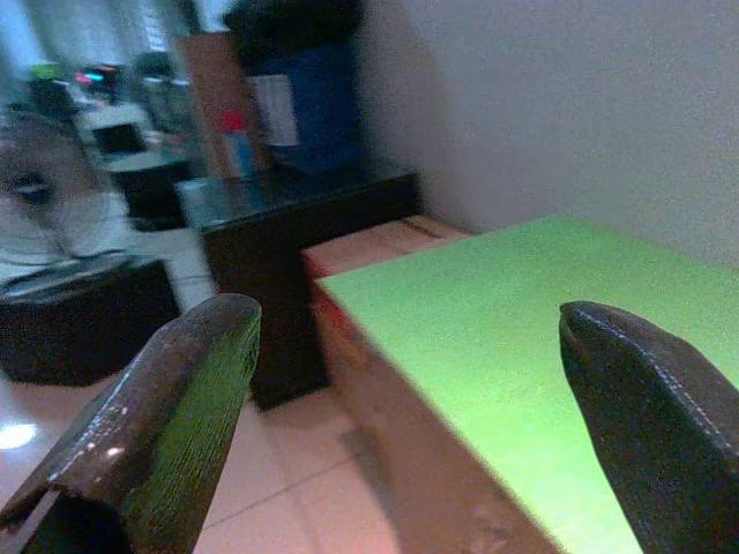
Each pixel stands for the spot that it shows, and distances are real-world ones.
> Distance, the point at (241, 156) to the point at (631, 466)?
About 127.1 cm apart.
> Say how far the point at (275, 120) is from the point at (599, 453).
Approximately 121.0 cm.
> Check: the point at (719, 388) nearer than 10 cm to camera? Answer yes or no.
yes
> Camera distance of the point at (241, 156)?
122.6 cm from the camera.
> The point at (631, 466) — depth?
7.6 cm.
> Compute the depth of the point at (359, 230) in camera coordinates.
Depth: 106.8 cm.
> What's the distance to the point at (383, 223) from the camera position?
It's about 109.2 cm away.
